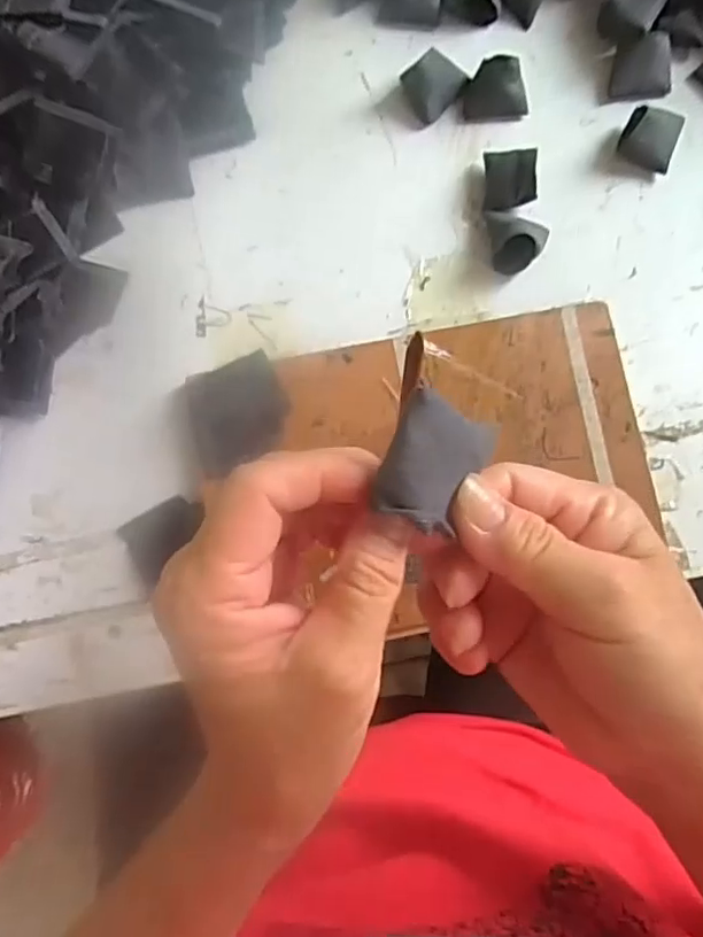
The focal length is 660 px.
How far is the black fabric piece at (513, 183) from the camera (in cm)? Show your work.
Endpoints: (508, 150), (508, 210)
Actual size ≈ 3.9 cm
Apparent size = 210 - 150 = 60 px
Distance = focal length · actual size / apparent size = 660 · 3.9 / 60 = 42.9 cm
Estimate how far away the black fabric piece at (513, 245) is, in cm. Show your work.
Endpoints: (487, 235), (549, 235)
Actual size ≈ 3.9 cm
Apparent size = 549 - 487 = 62 px
Distance = focal length · actual size / apparent size = 660 · 3.9 / 62 = 41.5 cm
